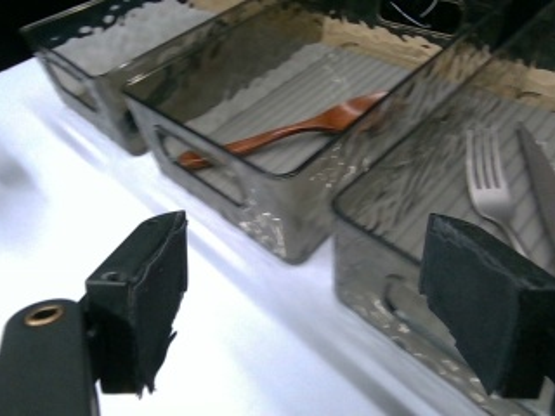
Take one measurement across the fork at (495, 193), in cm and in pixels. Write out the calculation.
Actual size ≈ 2.5 cm
Edges: (472, 199), (509, 190)
Apparent size = √((509 - 472)² + (199 - 190)²) = 38 px
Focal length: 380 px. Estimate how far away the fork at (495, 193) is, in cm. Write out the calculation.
Distance from the camera = focal length × actual size / apparent size = 380 × 2.5 / 38 = 25.0 cm
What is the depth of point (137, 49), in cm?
43.6
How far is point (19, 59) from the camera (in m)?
0.55
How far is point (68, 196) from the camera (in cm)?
30.4
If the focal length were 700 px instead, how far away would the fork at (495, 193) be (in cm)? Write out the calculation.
Distance from the camera = focal length × actual size / apparent size = 700 × 2.5 / 38 = 46.1 cm
